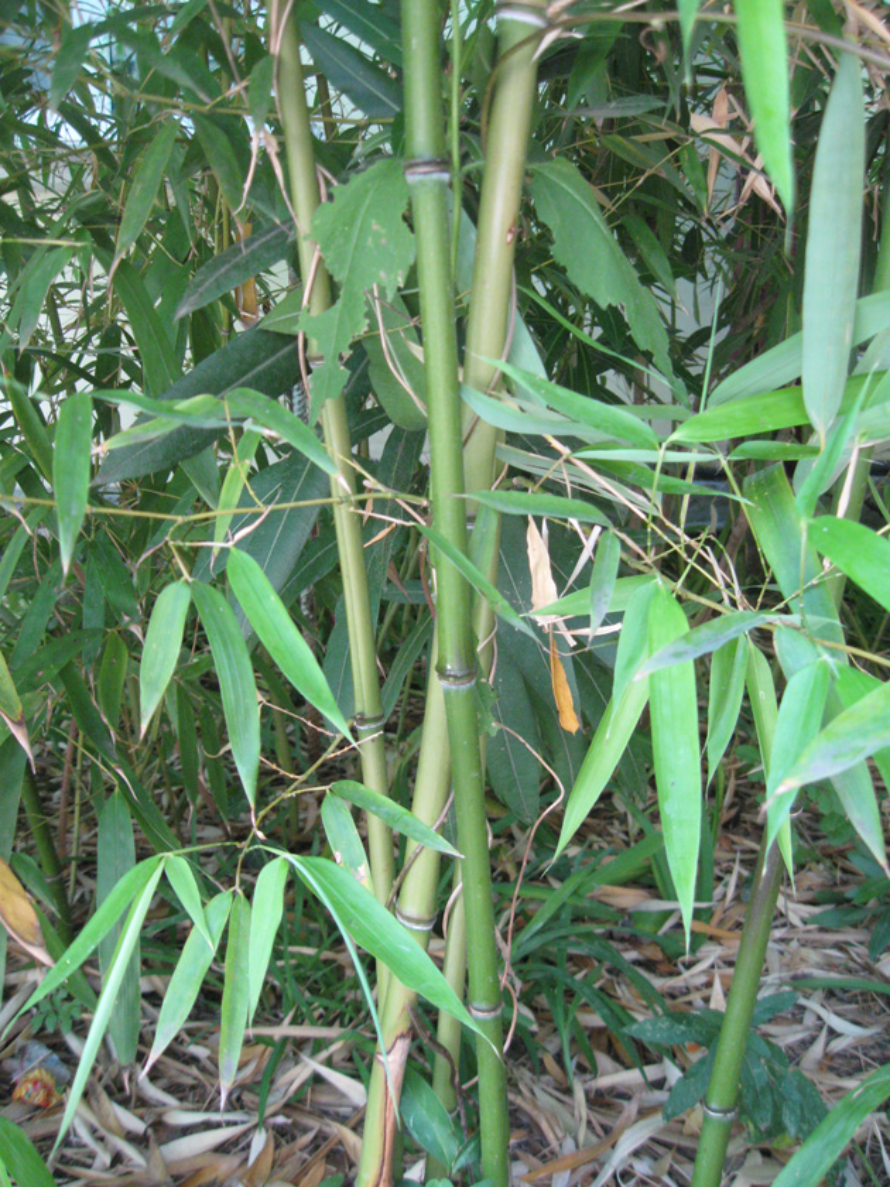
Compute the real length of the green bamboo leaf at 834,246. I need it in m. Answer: About 0.206 metres.
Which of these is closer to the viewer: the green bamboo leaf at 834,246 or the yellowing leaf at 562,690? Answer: It's the green bamboo leaf.
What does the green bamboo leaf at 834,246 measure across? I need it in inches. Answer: About 1.1 inches, judging by the image.
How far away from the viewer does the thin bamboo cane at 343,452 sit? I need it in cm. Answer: About 84.0 centimetres from the camera.
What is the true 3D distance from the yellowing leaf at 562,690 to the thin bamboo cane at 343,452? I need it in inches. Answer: Close to 9.0 inches.
